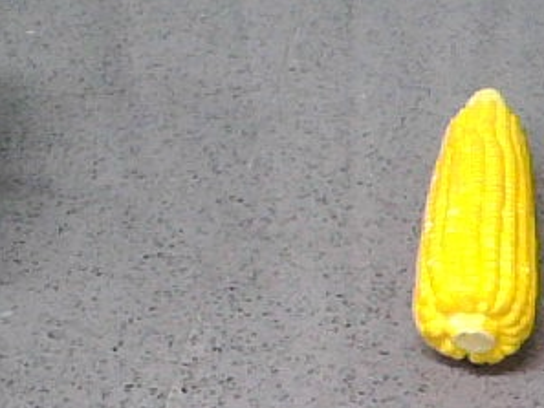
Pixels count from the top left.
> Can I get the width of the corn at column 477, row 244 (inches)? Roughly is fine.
Around 2 inches.
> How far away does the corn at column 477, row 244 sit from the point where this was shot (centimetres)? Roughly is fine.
Around 37 centimetres.
